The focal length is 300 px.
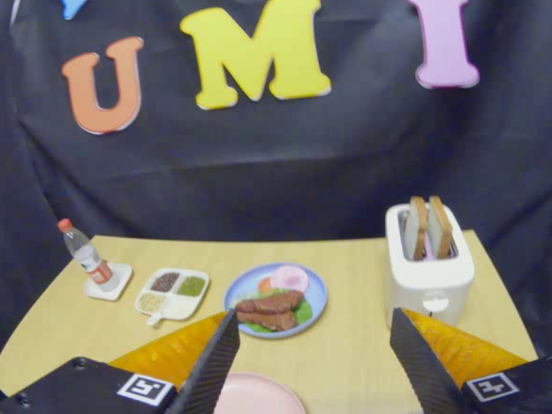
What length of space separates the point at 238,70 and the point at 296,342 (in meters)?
0.670

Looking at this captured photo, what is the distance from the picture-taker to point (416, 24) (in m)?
0.514

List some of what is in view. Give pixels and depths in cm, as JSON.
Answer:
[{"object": "bottle", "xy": [86, 254], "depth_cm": 57.9}, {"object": "blue plate", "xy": [314, 284], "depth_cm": 57.8}, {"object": "white toaster", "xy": [430, 270], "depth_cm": 36.9}, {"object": "wooden table", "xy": [352, 369], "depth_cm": 40.8}]

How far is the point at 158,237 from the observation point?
923 mm

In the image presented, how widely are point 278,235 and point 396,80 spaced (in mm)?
555

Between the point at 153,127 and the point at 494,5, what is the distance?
3.176 feet

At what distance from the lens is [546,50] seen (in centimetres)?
43.2

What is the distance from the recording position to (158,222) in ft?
2.929

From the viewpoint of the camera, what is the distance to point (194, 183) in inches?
31.71

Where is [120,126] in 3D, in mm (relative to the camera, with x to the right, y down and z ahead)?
(-453, -246, 755)

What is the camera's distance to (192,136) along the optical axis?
2.433 ft

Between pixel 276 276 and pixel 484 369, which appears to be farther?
pixel 276 276

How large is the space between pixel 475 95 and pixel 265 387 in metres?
0.817

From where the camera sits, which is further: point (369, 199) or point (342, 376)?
point (369, 199)

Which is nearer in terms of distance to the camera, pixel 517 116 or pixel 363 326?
pixel 363 326

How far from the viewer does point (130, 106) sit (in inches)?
28.45

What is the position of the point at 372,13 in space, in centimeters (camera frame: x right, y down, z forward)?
(20.0, -50.1, 52.6)

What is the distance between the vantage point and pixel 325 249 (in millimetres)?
696
